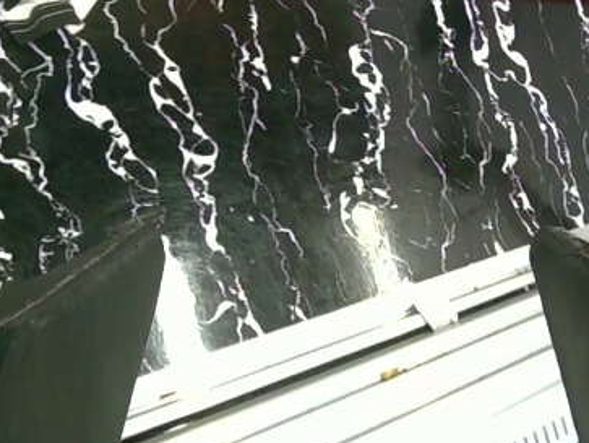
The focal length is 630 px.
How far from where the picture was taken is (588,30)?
63.1 cm

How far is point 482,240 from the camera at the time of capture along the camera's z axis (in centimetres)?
53.8

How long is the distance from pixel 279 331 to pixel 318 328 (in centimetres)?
3.0

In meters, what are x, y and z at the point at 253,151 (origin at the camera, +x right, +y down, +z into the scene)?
(-0.029, -0.052, 0.472)

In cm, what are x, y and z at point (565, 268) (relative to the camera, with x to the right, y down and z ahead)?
(5.7, 1.0, 12.9)

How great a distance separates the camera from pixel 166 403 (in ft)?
1.404

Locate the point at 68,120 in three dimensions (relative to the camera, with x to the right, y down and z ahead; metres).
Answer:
(-0.148, -0.067, 0.428)

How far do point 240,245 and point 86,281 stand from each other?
1.131 ft

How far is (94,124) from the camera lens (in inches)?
17.07

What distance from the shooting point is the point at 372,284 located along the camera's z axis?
0.493 m

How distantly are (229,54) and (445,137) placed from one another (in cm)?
19.8

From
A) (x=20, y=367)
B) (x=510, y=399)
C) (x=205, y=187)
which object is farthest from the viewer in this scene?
(x=510, y=399)

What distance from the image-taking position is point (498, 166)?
557 mm

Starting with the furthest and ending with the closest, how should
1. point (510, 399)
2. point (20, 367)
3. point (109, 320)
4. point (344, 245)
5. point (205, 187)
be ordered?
point (510, 399)
point (344, 245)
point (205, 187)
point (109, 320)
point (20, 367)

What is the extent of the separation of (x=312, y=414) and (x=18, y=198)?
24.3 centimetres

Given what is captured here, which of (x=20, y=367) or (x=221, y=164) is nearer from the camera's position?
(x=20, y=367)

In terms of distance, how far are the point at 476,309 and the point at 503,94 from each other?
7.93 inches

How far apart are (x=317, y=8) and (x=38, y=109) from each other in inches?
8.97

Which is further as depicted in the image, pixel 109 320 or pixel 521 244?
pixel 521 244

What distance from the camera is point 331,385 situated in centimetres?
47.0

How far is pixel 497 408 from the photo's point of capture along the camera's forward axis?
0.517 m

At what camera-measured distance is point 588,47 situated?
0.627 metres

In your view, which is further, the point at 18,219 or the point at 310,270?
the point at 310,270
